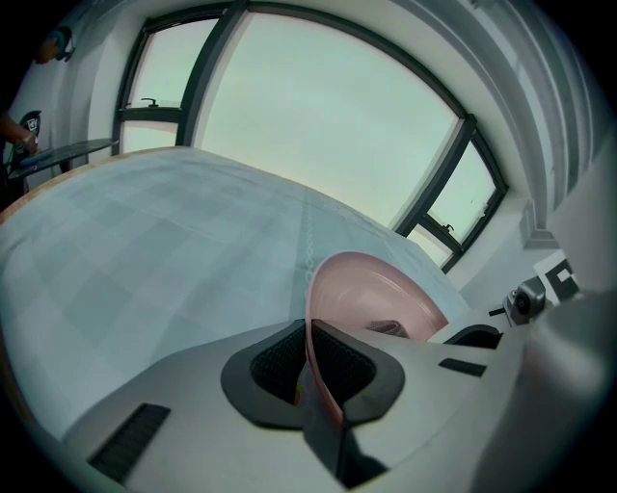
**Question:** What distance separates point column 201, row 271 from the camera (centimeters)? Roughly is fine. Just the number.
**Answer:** 12

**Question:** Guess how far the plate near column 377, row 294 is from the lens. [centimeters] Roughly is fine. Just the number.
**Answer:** 19

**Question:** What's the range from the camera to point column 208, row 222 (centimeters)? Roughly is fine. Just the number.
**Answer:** 17

